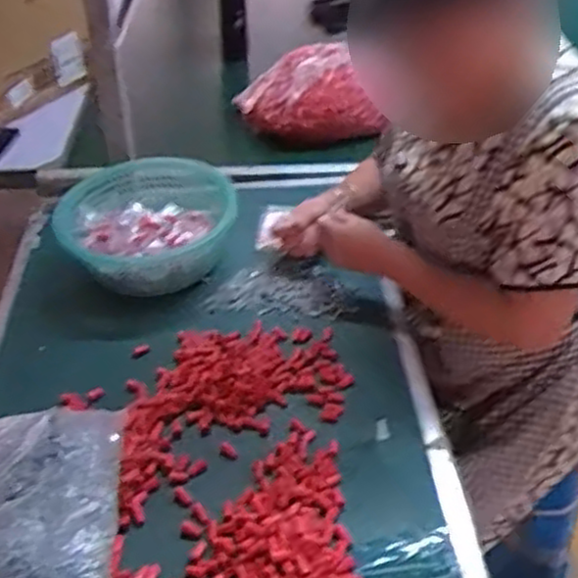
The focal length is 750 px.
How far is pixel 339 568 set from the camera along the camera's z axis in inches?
30.76

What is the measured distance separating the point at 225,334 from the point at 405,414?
0.884 feet

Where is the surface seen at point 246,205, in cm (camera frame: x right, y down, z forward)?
(-7.7, -15.1, 133.7)

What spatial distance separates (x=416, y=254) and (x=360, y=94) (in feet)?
1.50

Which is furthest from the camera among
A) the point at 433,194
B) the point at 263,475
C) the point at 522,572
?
the point at 522,572

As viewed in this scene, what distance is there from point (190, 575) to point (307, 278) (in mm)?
504

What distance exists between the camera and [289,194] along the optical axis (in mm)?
1377

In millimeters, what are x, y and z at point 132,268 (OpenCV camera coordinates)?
(-224, -29, 1062)

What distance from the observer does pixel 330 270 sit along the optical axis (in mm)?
1148

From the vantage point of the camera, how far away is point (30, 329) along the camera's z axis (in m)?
1.04

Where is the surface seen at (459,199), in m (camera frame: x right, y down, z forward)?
(0.221, -0.116, 0.979)

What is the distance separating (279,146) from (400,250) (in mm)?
514

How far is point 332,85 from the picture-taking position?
4.649ft

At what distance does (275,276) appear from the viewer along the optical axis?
45.45 inches

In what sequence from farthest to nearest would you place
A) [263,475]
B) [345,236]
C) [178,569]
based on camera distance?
[345,236], [263,475], [178,569]

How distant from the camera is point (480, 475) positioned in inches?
43.50

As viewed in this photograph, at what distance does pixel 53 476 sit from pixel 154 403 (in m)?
0.17

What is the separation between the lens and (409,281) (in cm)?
111.4

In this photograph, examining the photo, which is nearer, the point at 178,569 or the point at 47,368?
the point at 178,569

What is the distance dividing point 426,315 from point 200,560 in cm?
50.3

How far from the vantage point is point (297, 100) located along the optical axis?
1.43 m

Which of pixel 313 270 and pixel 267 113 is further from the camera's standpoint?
pixel 267 113

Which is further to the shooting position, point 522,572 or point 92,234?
point 522,572
